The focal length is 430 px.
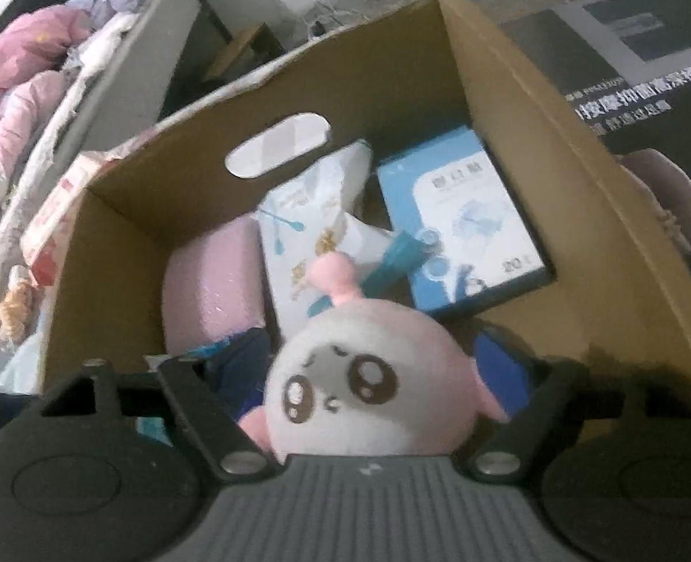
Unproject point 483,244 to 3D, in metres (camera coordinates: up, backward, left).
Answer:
(0.018, -0.214, -0.071)

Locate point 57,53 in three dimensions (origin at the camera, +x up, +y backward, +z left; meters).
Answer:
(0.768, -1.129, 1.049)

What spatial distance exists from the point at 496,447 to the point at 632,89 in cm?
41.3

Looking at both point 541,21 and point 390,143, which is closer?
point 390,143

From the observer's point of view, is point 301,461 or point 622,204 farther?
point 622,204

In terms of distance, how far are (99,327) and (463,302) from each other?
8.87 inches

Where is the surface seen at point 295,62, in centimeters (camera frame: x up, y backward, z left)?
(13.0, -23.5, 3.2)

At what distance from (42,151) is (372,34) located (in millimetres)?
725

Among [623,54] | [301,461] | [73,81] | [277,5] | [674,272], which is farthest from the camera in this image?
[277,5]

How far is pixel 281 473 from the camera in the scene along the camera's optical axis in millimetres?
60

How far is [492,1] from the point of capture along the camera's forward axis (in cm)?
111.3

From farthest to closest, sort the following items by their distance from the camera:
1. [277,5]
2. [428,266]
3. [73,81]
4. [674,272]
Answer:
[277,5] > [73,81] > [428,266] > [674,272]

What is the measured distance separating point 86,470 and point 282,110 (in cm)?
24.5

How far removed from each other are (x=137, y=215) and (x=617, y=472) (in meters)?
0.334

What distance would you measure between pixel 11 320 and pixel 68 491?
1.821ft

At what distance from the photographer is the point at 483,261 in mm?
210

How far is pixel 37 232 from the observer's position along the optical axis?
443 mm

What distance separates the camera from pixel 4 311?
0.438 metres

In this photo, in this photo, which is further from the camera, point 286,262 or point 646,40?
point 646,40

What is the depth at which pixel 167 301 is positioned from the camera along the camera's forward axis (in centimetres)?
30.6

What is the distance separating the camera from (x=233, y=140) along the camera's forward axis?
0.272 meters

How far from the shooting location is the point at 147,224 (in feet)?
1.033

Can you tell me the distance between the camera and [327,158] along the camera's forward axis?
0.278m
